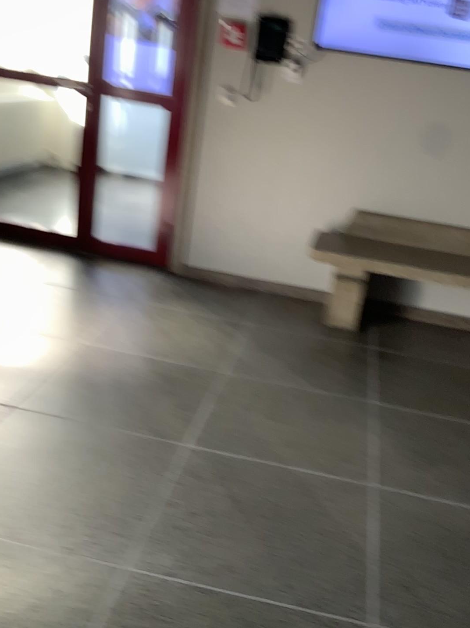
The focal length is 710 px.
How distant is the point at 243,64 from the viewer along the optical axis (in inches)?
161

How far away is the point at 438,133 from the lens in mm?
4014

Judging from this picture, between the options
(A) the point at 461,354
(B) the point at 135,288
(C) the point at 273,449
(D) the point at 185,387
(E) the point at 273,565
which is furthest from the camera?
(B) the point at 135,288

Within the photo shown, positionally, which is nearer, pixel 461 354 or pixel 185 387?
pixel 185 387

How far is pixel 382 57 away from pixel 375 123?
0.37 metres

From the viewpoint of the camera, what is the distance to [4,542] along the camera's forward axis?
6.69ft

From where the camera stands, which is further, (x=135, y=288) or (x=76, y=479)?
(x=135, y=288)

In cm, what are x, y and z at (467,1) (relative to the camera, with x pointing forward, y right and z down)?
(370, 125, -167)

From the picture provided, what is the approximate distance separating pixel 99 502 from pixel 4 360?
1.05 m

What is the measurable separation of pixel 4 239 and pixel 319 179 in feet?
6.86

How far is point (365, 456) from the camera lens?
2.73m

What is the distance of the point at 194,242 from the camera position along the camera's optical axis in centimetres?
449

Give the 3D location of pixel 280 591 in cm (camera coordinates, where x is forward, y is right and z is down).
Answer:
(200, 13, 77)

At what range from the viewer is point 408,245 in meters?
4.03

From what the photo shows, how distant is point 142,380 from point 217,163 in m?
1.77

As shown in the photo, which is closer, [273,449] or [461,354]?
[273,449]

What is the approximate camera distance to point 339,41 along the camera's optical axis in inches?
153

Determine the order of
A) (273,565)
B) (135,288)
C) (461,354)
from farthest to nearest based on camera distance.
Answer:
1. (135,288)
2. (461,354)
3. (273,565)

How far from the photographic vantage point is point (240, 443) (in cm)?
270

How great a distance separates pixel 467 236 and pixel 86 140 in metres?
2.48

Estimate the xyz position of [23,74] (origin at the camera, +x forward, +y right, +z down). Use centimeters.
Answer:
(449, -135, -153)

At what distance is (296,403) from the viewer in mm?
3066

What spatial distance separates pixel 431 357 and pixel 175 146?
2.00 meters
